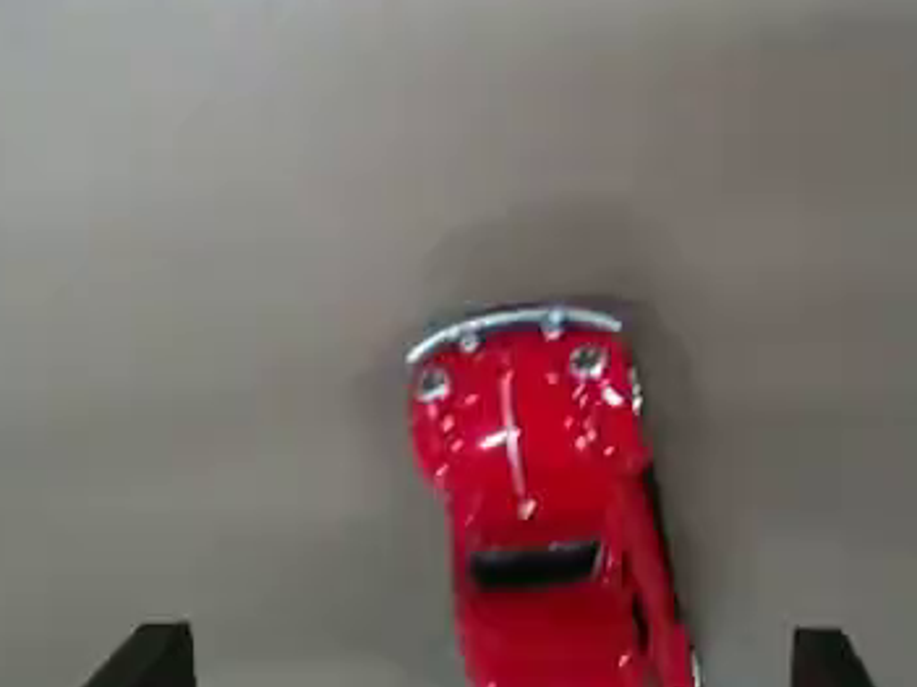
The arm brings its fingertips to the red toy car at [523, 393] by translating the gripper 0.2 cm to the right, 3.1 cm up and 4.1 cm forward.
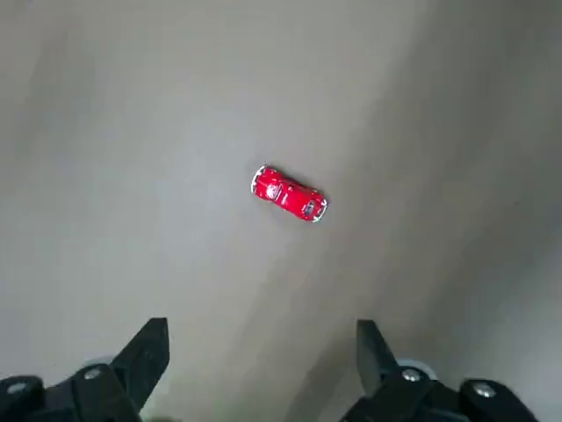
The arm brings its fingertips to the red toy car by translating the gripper 3.3 cm to the right, 2.7 cm up and 34.8 cm forward.
